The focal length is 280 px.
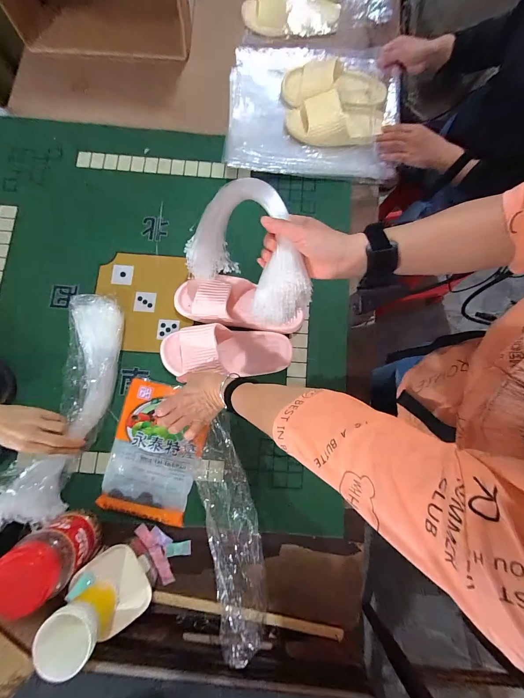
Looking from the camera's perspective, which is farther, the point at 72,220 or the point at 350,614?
the point at 72,220

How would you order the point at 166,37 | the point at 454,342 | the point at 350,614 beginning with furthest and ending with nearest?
the point at 166,37 → the point at 350,614 → the point at 454,342

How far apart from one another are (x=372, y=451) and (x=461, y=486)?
0.06 m

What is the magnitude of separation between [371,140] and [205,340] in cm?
61.9

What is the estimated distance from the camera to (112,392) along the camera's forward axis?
0.56m

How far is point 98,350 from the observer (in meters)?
0.55

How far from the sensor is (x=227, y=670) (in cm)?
41.8

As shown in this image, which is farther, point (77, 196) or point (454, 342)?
point (77, 196)

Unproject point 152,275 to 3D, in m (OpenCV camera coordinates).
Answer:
(-0.242, -0.162, 0.620)

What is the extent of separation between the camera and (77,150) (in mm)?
648

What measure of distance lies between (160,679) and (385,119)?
1148 millimetres

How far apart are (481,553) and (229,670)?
0.50 m

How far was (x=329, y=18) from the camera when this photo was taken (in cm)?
72.0

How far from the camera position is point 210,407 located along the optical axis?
462 mm

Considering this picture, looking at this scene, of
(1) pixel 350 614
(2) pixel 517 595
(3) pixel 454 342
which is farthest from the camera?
(1) pixel 350 614

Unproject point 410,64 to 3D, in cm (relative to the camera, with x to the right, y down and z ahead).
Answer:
(35.2, -67.2, 66.2)

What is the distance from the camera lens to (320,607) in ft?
1.66

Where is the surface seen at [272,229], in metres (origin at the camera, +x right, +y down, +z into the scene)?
(0.014, -0.151, 0.354)

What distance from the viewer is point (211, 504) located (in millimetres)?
470

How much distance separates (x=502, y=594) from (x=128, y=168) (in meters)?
0.88

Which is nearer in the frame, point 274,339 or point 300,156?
point 274,339

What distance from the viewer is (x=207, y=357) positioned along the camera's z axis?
53.2cm

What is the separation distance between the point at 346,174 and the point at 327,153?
0.226 ft
